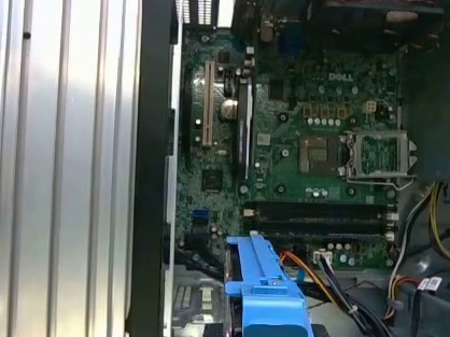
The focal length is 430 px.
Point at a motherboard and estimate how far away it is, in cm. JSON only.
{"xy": [295, 146], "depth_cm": 44.7}
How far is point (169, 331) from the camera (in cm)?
28.4
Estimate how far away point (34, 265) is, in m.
0.440
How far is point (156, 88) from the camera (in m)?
0.282
